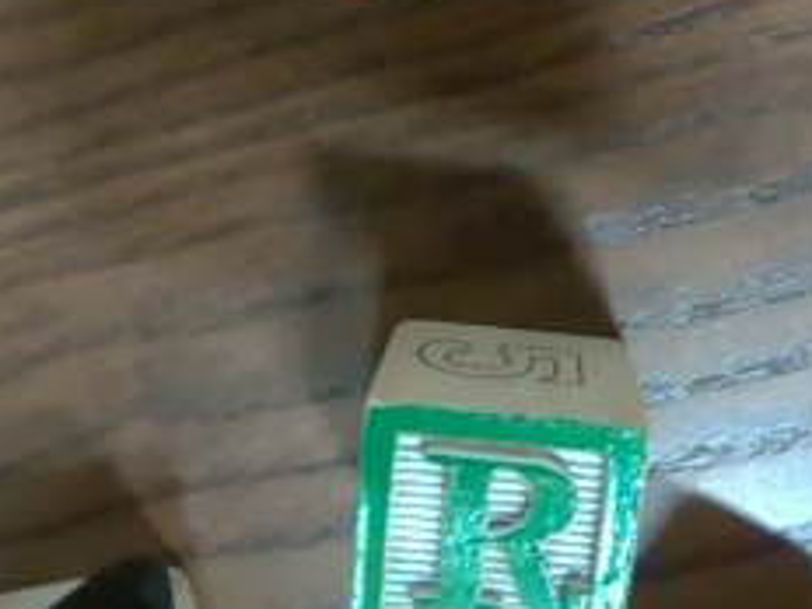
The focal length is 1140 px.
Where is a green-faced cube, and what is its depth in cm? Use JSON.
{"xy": [502, 498], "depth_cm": 11.9}
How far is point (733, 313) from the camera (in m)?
0.147
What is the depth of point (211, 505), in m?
0.153
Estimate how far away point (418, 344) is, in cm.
13.6
